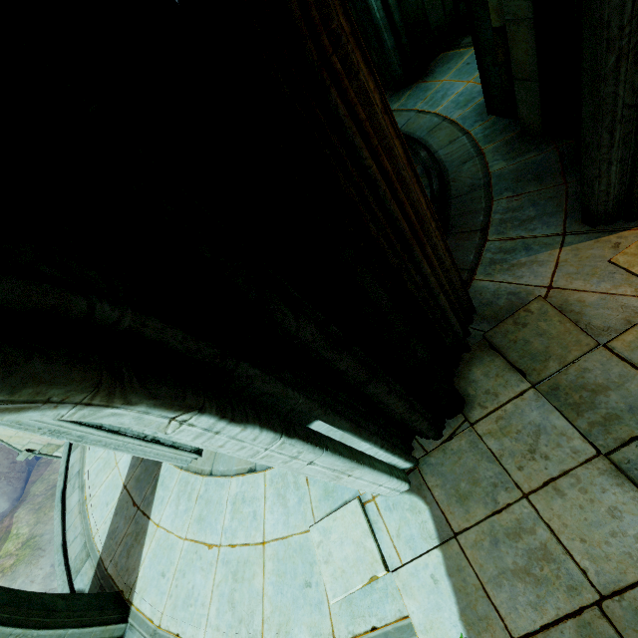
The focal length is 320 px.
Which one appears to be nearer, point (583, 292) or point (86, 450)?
point (583, 292)

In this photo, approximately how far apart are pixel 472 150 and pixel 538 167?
4.65 feet

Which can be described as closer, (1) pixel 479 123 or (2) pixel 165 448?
(2) pixel 165 448

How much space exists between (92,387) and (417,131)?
8.15 meters

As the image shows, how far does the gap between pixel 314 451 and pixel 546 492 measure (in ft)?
7.86

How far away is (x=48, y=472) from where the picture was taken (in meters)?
33.2

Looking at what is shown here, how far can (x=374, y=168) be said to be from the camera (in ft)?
6.99

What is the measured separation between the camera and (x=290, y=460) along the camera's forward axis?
2309 millimetres

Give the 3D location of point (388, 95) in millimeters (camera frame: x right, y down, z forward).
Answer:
(1939, -6265, 8930)

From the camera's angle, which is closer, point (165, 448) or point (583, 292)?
point (583, 292)

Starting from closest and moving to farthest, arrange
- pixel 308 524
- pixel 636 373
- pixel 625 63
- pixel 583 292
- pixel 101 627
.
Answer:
pixel 625 63, pixel 636 373, pixel 583 292, pixel 308 524, pixel 101 627

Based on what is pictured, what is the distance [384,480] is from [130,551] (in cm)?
537

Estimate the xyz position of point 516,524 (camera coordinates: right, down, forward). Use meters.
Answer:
(1.88, 1.95, 3.02)

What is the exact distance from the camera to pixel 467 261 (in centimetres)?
480

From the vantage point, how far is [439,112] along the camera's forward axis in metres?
7.15

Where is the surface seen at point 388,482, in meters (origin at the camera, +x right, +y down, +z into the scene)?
(0.73, 1.72, 3.35)

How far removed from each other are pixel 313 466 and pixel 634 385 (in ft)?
10.4

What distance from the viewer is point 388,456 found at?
3381 millimetres

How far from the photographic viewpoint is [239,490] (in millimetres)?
5039

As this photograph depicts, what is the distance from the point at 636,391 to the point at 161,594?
6.74 meters

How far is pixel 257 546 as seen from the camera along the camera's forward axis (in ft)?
14.5

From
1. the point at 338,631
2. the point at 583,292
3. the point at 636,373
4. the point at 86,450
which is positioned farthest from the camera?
the point at 86,450

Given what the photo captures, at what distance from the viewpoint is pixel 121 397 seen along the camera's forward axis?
1.36 meters
